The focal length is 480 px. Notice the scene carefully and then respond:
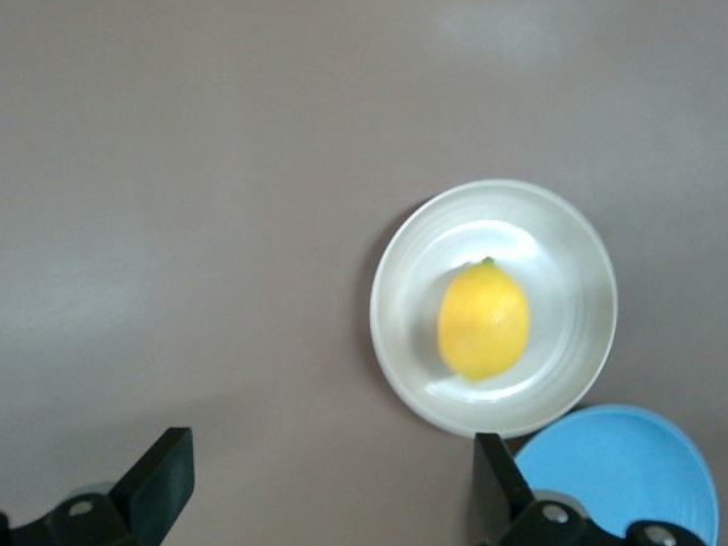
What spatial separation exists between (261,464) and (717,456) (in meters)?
0.392

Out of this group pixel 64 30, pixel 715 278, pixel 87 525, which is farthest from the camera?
pixel 715 278

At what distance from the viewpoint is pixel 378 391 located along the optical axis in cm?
37.8

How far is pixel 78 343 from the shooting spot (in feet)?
1.151

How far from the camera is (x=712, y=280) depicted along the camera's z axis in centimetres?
41.4

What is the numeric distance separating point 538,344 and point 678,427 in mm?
155

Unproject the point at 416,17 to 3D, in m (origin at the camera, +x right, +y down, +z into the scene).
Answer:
(0.042, -0.205, 0.382)

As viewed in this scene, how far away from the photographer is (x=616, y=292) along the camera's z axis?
0.374 m

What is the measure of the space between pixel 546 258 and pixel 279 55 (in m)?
0.265

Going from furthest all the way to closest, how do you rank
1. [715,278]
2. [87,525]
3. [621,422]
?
1. [715,278]
2. [621,422]
3. [87,525]

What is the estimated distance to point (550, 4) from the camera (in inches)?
15.59

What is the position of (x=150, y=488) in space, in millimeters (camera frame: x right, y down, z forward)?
(-55, 56, 122)

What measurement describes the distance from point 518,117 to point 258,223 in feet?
0.750

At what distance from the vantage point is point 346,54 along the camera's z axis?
37.5 centimetres

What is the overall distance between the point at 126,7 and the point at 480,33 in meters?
0.275

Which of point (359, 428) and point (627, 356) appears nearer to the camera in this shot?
point (359, 428)

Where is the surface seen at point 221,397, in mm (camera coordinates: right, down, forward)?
(-108, 95, 363)

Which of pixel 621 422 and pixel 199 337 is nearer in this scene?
pixel 199 337

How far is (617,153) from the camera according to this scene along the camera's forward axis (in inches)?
15.90

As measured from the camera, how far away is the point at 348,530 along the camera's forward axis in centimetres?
37.5

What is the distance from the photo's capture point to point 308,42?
0.371 metres

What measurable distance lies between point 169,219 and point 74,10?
0.552ft

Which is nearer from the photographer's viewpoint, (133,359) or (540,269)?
(133,359)
